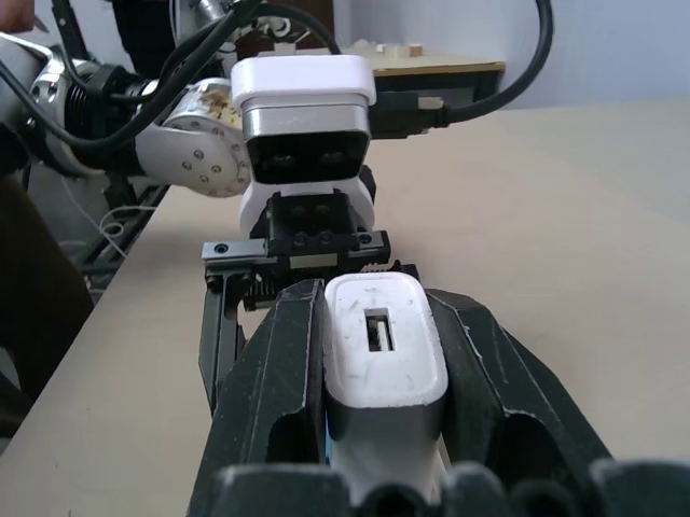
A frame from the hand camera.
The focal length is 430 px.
I'm trying to tell which is farther from the camera, the spot at pixel (79, 353) or the spot at pixel (221, 323). Tell me briefly. The spot at pixel (79, 353) sits farther back.
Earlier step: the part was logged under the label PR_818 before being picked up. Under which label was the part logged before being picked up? PR_818
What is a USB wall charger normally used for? It is used to supply power from a wall outlet to charge devices such as phones.
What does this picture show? A gripper holds a white USB charger over a pale table, with another robot arm and its gripper facing it from the other side.
Tell me the distance from the viewpoint to the spot at pixel (649, 477). Measure in centimetres. Tell me briefly. About 4.6 cm.
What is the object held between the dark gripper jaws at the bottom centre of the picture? It is a white charger with a USB port.
Along the viewing direction, how far away is the white charger at (380, 351) in centimetres? Tell me briefly. 7.9 cm.
